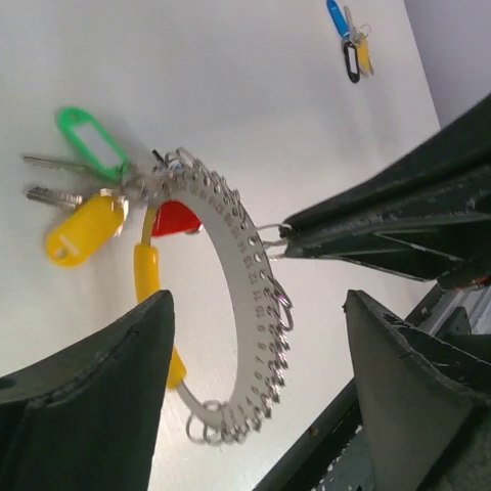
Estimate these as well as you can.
Query: Judging by the image, how wide do you think the yellow key at (82, 234) is? Answer in cm.
Result: Roughly 2.2 cm
Query: what is distance of the yellow key at (82, 234) to the camera
Answer in cm.
Result: Roughly 23.0 cm
Query: The yellow key at (82, 234) length? Answer in cm.
Result: Roughly 4.9 cm
